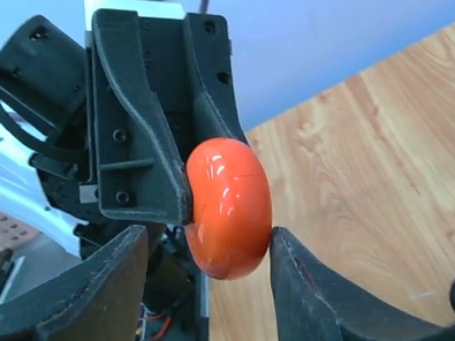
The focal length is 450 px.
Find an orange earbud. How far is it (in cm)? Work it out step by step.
Location: (228, 234)
Edge pixels: (228, 138), (228, 279)
Size in the image = 279 - 138 = 141 px
True size ≈ 4.6 cm
Depth = focal length × true size / size in the image = 450 × 4.6 / 141 = 14.7 cm
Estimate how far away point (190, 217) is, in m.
0.154
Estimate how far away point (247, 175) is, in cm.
14.0
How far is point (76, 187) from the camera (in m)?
0.344
